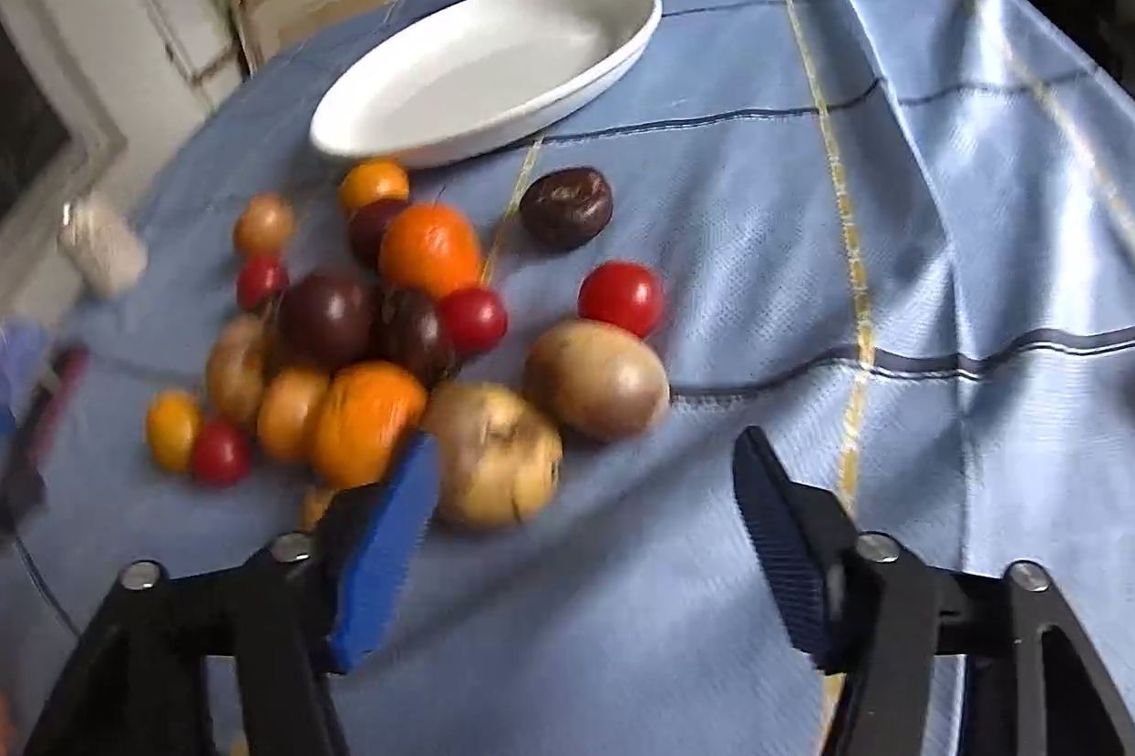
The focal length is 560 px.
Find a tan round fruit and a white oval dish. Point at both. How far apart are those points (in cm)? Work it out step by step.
Tan round fruit: at (500, 452), depth: about 15.4 cm
White oval dish: at (490, 69), depth: about 40.1 cm
Gap in the image plane: about 22.2 cm
Depth gap = 40.1 - 15.4 = 24.7 cm
Distance = sqrt(gap in the image plane^2 + depth gap^2) = sqrt(22.2^2 + 24.7^2) = 33.2 cm
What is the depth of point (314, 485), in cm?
19.3
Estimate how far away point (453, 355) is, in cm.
20.3
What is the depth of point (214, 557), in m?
0.177
